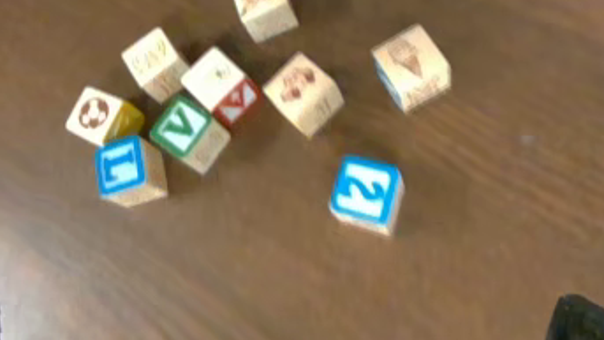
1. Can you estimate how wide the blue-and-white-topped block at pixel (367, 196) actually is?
3.3 cm
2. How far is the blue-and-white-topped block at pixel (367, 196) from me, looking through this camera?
28.6 cm
